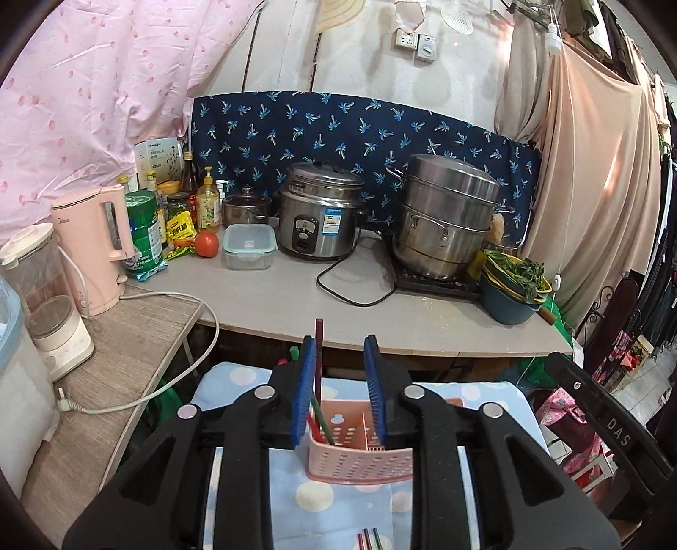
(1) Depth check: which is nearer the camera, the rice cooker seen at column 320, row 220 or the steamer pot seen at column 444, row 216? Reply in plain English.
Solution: The closer one is the steamer pot.
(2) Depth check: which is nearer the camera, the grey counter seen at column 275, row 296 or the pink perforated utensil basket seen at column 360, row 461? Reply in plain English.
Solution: The closer one is the pink perforated utensil basket.
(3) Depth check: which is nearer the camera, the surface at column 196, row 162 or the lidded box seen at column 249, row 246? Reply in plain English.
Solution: The closer one is the lidded box seen at column 249, row 246.
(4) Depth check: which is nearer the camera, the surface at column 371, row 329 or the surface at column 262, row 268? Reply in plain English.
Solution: The closer one is the surface at column 371, row 329.
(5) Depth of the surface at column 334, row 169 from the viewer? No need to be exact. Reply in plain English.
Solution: Around 70 centimeters.
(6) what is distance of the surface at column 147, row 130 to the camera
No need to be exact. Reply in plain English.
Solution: The surface at column 147, row 130 sits about 59 centimeters away.
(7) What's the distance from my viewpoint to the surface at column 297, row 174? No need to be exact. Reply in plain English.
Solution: Approximately 67 centimeters.
